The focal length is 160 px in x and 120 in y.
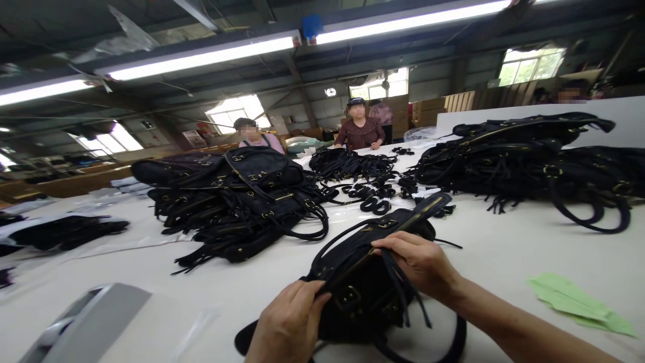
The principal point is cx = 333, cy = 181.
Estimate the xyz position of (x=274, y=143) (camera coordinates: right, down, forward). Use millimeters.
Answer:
(-580, -493, 1551)

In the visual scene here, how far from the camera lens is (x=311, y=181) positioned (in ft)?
2.490

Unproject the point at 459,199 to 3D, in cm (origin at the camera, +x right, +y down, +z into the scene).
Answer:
(46.7, 8.9, 58.8)

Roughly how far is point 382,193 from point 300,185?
0.346 meters

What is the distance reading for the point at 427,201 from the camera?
34.2 cm

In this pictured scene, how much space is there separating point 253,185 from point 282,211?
0.159m

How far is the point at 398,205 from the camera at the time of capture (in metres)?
0.595

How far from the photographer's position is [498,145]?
514 mm

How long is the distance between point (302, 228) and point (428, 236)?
39.0 centimetres

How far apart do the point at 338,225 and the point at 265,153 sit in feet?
1.681

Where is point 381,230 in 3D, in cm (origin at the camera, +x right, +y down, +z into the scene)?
(9.6, 13.0, 31.5)

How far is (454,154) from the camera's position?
1.941 feet

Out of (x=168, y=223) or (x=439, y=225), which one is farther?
(x=168, y=223)

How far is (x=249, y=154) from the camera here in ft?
2.260

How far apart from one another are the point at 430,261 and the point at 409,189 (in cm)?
49.7

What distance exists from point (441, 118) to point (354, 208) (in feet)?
4.786

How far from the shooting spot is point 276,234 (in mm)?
525

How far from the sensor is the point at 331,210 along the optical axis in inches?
26.10

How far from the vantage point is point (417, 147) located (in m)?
1.347
